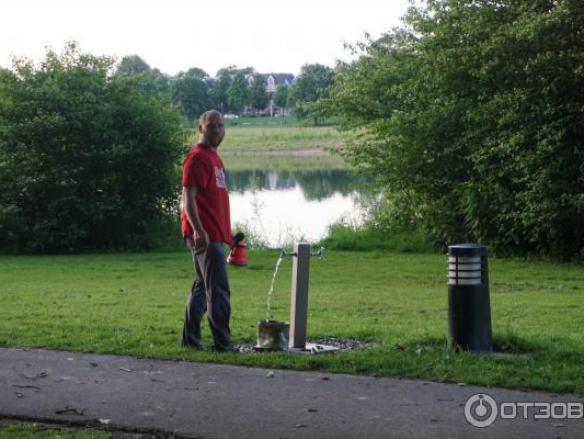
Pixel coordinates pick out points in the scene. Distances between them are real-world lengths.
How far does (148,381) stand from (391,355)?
2111 millimetres

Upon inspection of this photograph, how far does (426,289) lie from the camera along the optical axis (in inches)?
655

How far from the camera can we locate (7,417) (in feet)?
23.1

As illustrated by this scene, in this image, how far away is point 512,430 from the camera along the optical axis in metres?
6.55

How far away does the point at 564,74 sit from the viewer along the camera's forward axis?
18344 millimetres

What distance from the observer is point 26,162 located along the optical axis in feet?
77.3

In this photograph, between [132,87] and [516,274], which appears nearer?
[516,274]

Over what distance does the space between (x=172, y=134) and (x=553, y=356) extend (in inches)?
659

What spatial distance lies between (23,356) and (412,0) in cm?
1602

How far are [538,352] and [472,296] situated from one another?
0.73 meters

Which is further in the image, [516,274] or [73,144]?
[73,144]

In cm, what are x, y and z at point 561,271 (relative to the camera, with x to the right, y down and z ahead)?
(475, 92, 1889)

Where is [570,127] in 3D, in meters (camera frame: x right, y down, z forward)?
(4.91, -1.61, 18.91)

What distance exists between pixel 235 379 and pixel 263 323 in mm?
1417

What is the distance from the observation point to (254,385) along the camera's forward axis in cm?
797

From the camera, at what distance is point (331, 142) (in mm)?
63142

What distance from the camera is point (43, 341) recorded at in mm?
10047

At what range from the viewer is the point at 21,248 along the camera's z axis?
78.0 feet

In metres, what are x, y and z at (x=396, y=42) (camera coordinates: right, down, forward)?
(2.39, -4.05, 24.59)

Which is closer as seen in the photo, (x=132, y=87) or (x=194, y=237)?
(x=194, y=237)

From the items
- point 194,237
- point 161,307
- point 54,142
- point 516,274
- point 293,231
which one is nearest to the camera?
point 194,237

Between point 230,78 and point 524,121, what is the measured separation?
5050 centimetres

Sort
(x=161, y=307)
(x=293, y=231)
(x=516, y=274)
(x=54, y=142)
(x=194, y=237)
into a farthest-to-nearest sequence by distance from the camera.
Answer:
(x=293, y=231)
(x=54, y=142)
(x=516, y=274)
(x=161, y=307)
(x=194, y=237)
